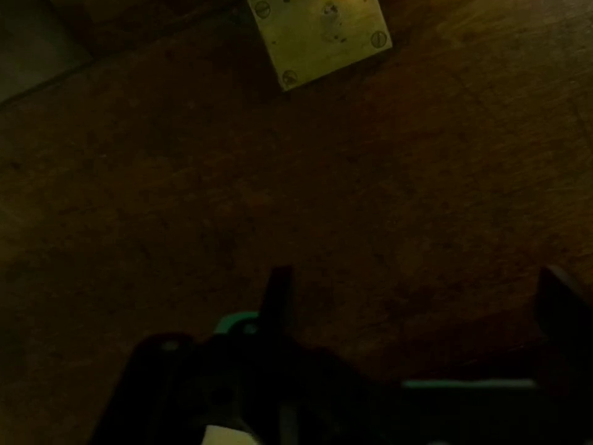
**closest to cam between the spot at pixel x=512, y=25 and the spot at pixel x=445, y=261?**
The spot at pixel x=512, y=25

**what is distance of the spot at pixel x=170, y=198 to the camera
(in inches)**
13.8 inches

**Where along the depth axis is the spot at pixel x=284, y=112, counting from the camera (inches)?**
12.6 inches

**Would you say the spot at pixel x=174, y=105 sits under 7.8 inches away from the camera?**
No

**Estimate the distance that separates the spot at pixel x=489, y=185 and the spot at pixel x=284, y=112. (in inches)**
6.2 inches

